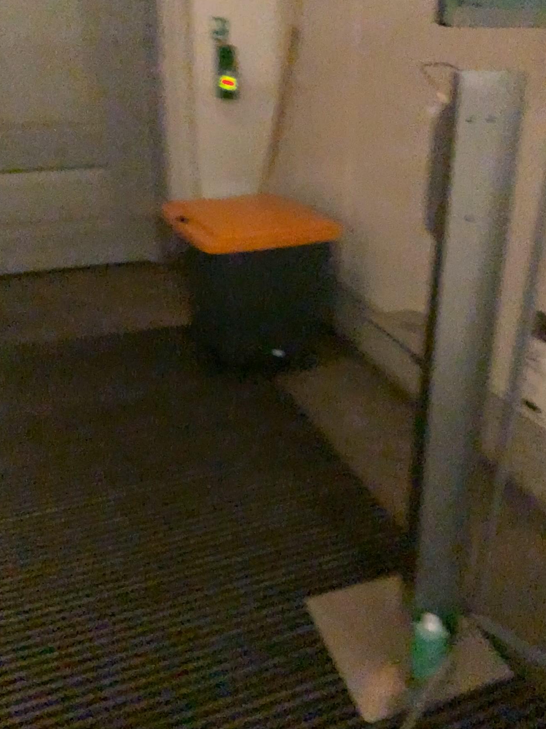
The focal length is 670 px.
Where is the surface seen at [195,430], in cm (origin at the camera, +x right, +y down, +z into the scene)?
(-30, 26, 260)

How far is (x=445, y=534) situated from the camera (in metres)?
1.55

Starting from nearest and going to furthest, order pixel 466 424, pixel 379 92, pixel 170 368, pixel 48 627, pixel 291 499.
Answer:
1. pixel 466 424
2. pixel 48 627
3. pixel 291 499
4. pixel 379 92
5. pixel 170 368

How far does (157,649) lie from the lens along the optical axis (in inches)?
66.0

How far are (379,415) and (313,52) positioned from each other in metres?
1.66

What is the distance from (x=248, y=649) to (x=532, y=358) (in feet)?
3.86

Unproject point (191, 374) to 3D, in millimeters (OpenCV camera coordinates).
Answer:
(-366, 45, 3036)

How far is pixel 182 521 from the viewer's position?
6.95 ft

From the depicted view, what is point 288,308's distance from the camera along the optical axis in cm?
303

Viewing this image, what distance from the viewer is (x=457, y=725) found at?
1.50m

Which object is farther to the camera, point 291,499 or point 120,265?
point 120,265

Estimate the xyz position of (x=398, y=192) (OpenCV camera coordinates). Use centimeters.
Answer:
(48, -66, 256)

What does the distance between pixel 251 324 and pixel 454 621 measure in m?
1.60

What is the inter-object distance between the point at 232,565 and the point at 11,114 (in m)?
3.33

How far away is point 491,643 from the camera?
1.70 meters

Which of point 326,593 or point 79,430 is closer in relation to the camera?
point 326,593

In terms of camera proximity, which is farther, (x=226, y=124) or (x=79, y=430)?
(x=226, y=124)

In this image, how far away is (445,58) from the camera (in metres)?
2.17

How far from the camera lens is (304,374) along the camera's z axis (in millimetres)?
3050

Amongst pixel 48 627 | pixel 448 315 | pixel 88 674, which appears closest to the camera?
pixel 448 315

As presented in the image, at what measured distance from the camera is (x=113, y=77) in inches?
165

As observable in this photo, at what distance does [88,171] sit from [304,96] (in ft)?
5.98

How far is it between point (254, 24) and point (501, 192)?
272 centimetres
